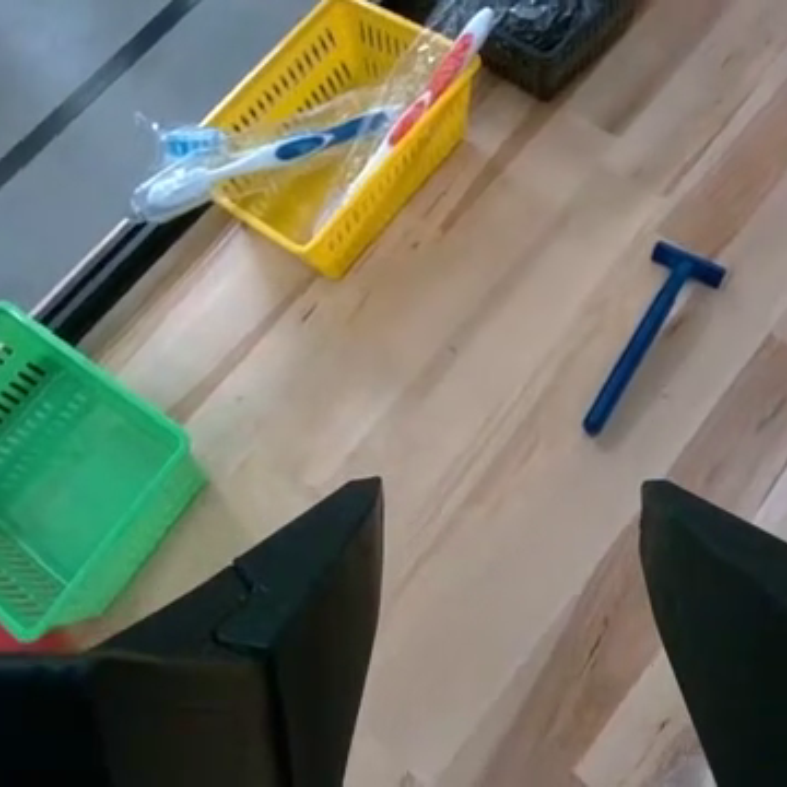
Q1. distance gripper fingertips→the blue razor at pixel (643, 339)? (in millimetres) Roughly is fine. Answer in JSON.
A1. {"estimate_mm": 273}

